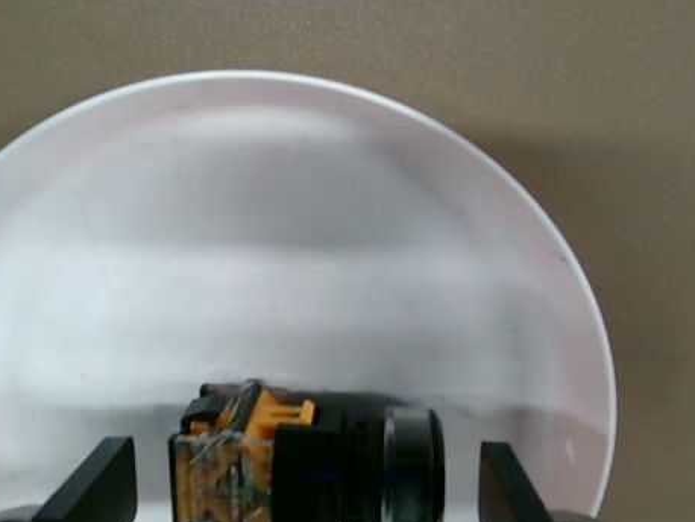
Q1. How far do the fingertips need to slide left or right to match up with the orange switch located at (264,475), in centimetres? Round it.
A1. Left by 1cm.

